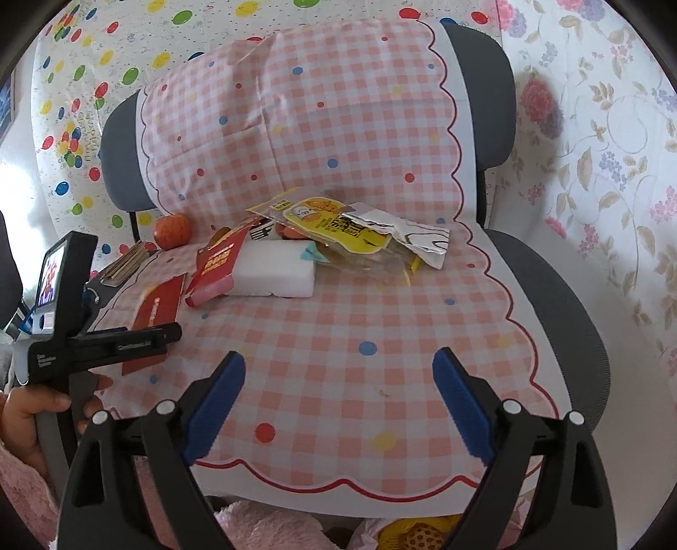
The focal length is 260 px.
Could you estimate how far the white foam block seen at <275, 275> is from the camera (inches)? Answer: Depth: 10.0 in.
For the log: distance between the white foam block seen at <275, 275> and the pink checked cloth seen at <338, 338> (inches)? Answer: Best guess: 3.5 in.
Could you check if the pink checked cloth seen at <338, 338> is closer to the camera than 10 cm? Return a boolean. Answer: false
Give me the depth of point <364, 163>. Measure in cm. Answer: Approximately 35.2 cm.
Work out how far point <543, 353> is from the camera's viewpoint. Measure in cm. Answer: Close to 16.9 cm.
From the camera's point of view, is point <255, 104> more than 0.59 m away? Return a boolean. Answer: false
